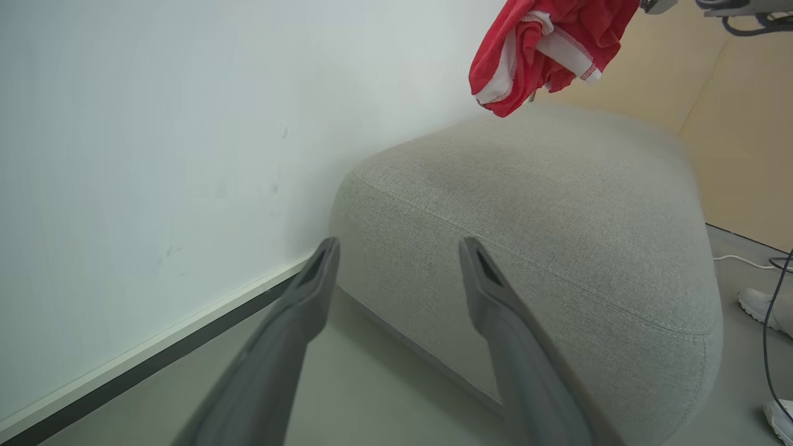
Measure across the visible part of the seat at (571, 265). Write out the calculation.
True size ≈ 51.4 cm
Edge pixels: (335, 196), (722, 309)
Size in pixels = √((722 - 335)² + (309 - 196)²) = 403 px
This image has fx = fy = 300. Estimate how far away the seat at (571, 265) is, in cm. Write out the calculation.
Depth = focal length × true size / size in pixels = 300 × 51.4 / 403 = 38.3 cm
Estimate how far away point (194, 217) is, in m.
0.435
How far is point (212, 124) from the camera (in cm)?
40.3
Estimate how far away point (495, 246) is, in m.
0.364
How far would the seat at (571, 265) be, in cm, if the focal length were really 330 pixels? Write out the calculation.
Depth = focal length × true size / size in pixels = 330 × 51.4 / 403 = 42.1 cm
